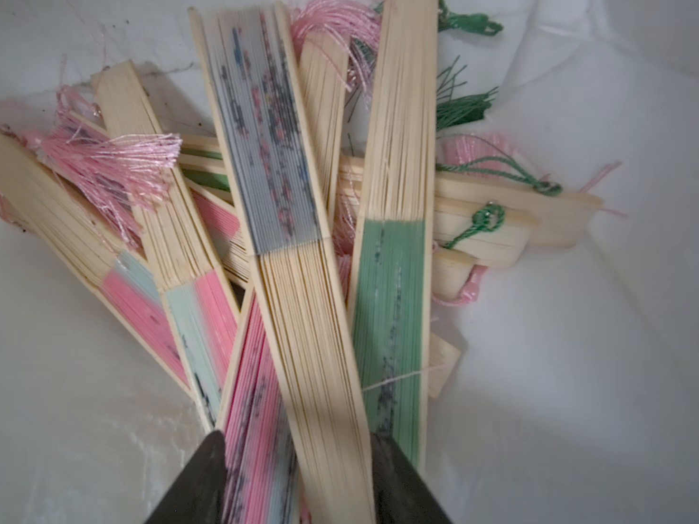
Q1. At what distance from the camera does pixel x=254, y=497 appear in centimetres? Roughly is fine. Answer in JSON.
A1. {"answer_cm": 10}

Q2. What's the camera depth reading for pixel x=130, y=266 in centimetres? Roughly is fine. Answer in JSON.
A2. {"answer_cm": 12}

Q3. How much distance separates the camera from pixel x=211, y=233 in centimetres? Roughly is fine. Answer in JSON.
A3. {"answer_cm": 13}

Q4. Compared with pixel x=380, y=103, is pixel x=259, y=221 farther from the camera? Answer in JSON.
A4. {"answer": false}

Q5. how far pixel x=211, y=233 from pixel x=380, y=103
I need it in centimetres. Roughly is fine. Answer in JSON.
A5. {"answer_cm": 8}

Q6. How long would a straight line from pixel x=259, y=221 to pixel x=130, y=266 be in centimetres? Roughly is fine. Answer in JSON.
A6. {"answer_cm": 6}

